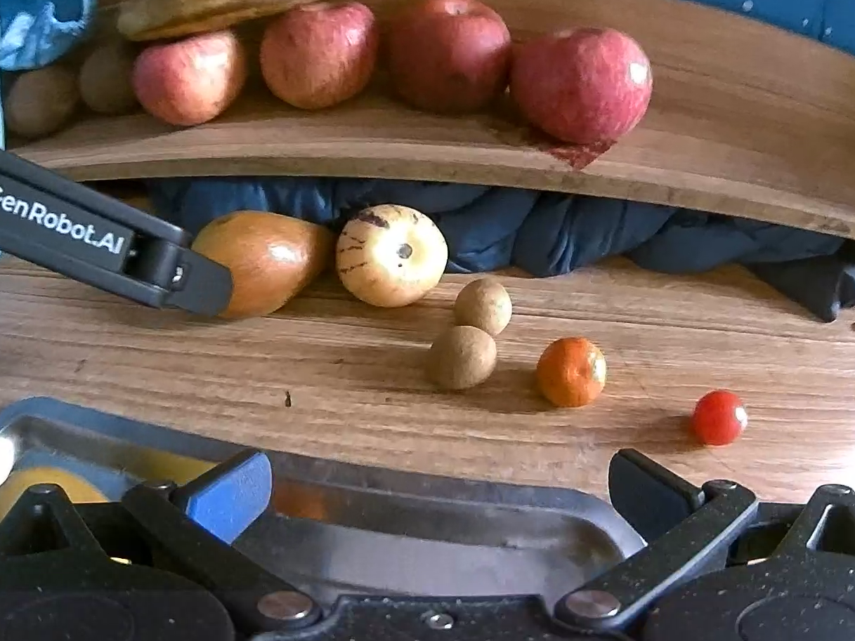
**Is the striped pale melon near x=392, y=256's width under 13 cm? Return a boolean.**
true

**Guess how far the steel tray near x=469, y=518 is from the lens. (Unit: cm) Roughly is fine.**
18 cm

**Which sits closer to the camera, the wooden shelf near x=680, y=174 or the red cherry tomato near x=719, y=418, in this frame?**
the red cherry tomato

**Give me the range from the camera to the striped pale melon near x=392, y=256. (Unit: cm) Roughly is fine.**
23 cm

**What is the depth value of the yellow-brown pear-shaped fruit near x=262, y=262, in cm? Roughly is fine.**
22 cm

